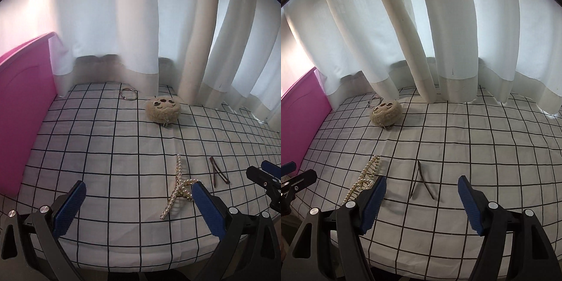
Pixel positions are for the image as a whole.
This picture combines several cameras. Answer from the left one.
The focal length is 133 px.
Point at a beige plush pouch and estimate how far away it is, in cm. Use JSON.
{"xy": [164, 110], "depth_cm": 25.4}
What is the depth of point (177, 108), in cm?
25.9
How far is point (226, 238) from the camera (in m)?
0.043
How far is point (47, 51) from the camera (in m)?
0.197
